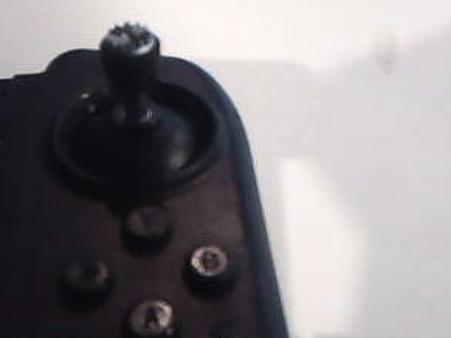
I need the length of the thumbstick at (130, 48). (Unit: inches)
0.7 in
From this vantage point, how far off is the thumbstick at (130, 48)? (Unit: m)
0.106 m
